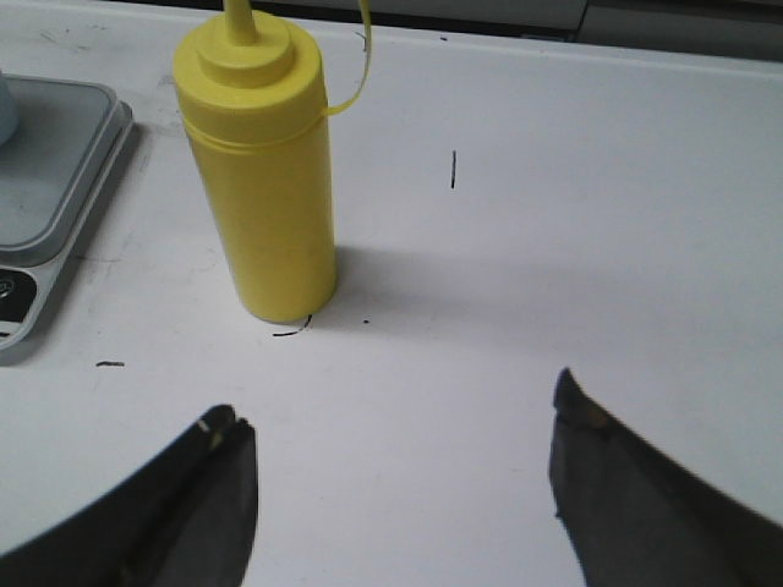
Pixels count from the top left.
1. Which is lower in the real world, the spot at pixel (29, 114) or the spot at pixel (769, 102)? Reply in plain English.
It's the spot at pixel (769, 102).
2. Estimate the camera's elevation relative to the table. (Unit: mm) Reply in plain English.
It's 320 mm up.
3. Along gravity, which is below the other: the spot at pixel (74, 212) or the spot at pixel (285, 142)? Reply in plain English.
The spot at pixel (74, 212) is lower.
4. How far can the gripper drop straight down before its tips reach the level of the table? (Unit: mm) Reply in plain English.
The drop is 206 mm.
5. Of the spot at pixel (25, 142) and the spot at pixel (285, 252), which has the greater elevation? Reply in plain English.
It's the spot at pixel (285, 252).
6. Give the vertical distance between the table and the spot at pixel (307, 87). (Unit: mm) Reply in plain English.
It's 162 mm up.
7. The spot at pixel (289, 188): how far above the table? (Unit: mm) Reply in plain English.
It's 118 mm up.
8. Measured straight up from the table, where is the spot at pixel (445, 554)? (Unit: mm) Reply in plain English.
It's 0 mm up.
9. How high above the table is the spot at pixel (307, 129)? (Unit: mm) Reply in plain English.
It's 144 mm up.
